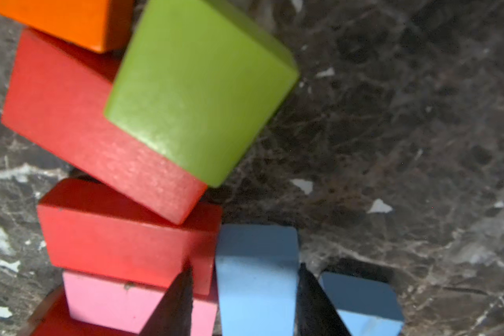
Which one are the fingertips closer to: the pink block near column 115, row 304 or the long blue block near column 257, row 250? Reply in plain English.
The long blue block is nearer.
